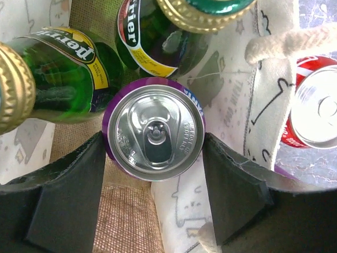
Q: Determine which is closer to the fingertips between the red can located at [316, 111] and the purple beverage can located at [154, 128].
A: the purple beverage can
